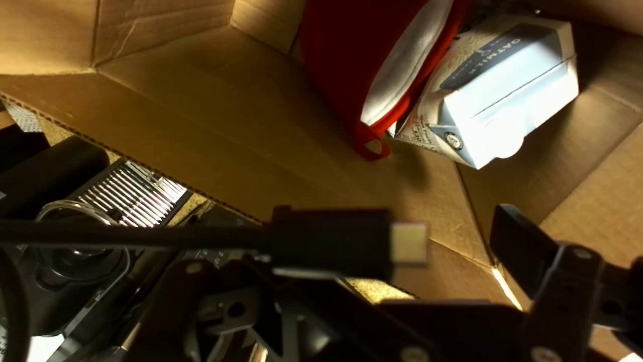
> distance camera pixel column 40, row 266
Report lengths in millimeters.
393 millimeters
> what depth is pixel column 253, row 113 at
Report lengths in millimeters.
285 millimeters
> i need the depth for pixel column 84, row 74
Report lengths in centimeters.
22.6 centimeters
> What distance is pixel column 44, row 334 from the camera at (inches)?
19.3 inches
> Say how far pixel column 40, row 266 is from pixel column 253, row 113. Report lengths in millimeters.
306 millimeters
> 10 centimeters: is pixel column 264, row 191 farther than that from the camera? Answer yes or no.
yes
